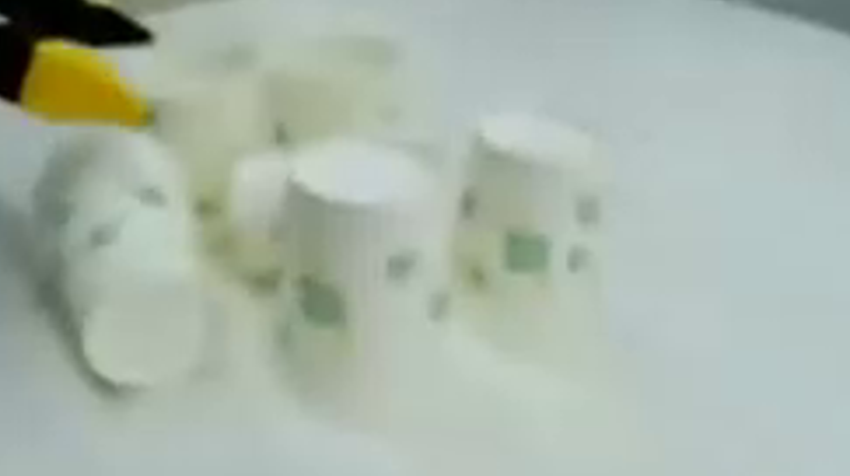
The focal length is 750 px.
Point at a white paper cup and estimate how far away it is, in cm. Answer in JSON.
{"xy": [533, 208], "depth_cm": 25.7}
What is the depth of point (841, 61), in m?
0.70
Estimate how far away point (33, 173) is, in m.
0.43
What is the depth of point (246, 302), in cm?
31.7
